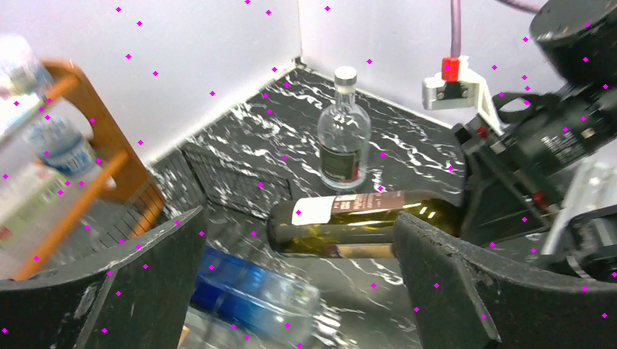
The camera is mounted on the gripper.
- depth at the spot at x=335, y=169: 57.4 cm
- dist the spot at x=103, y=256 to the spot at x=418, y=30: 74.1 cm
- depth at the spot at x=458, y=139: 31.6 cm
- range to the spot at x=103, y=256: 9.0 cm
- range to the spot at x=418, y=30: 67.2 cm
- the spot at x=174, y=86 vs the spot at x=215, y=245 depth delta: 14.1 cm
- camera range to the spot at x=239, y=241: 55.8 cm
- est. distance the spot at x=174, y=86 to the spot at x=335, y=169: 41.1 cm
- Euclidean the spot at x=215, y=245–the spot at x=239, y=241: 4.3 cm
